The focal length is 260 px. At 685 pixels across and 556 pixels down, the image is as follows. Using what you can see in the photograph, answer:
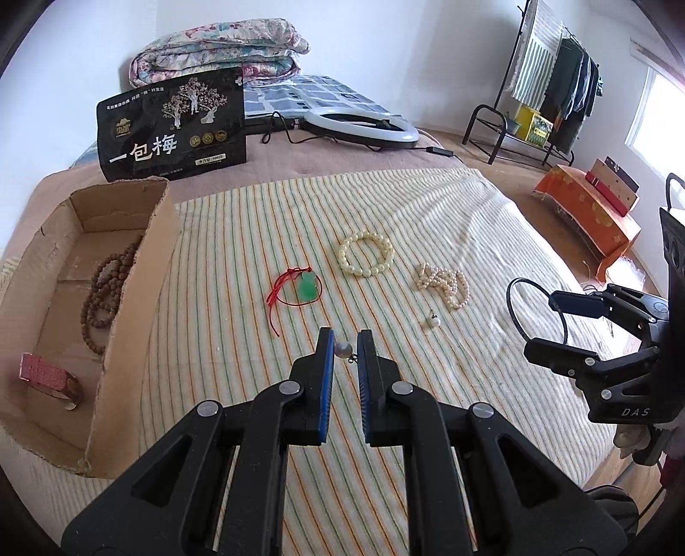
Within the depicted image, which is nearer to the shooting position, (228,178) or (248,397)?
(248,397)

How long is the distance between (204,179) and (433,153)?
449 millimetres

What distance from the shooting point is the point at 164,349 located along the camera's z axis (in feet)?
0.53

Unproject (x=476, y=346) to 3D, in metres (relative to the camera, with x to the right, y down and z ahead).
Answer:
(0.122, 0.071, 0.213)

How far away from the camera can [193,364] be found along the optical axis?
162 mm

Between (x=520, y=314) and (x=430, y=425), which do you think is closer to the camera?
(x=430, y=425)

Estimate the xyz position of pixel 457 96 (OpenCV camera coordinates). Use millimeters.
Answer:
(899, -1368, 1612)

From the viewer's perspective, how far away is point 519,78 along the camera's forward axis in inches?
44.95

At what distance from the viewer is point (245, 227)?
263 millimetres

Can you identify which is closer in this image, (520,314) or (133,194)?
(133,194)

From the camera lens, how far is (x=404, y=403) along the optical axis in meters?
0.07

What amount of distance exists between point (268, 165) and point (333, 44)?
1.41 metres

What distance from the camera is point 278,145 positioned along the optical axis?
41.9 cm

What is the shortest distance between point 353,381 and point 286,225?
174mm

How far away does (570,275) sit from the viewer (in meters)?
0.32

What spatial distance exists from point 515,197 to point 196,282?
1623 mm

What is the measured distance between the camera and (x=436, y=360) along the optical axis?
199mm

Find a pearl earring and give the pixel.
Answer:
(343, 350)
